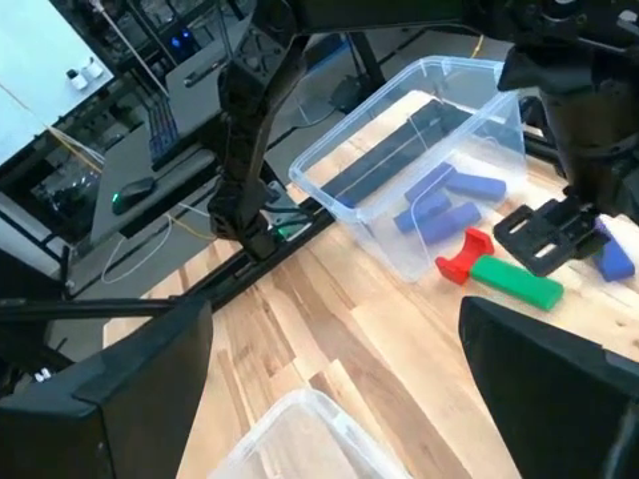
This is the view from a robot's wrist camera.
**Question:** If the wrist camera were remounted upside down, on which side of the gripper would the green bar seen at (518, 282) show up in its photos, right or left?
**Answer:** left

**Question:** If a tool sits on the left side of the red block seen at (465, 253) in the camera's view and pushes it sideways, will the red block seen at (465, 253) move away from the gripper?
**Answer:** yes

